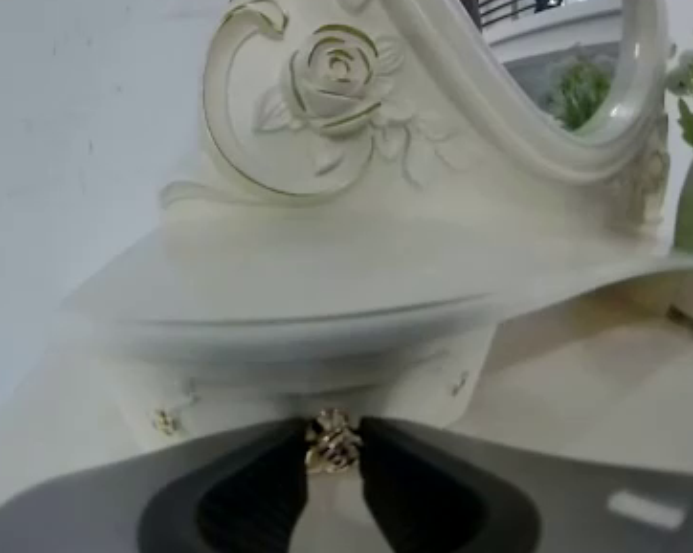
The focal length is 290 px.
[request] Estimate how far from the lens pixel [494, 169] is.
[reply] Approximately 23.2 centimeters.
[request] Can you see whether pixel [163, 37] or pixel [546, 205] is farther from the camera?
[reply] Pixel [546, 205] is further away.
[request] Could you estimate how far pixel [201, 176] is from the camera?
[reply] 16.8 centimeters.
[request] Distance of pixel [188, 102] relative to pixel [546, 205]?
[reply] Close to 33.9 centimeters.
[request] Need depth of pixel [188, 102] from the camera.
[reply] 17.5 centimeters, roughly.
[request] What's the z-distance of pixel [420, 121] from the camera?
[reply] I'd say 19.9 centimeters.
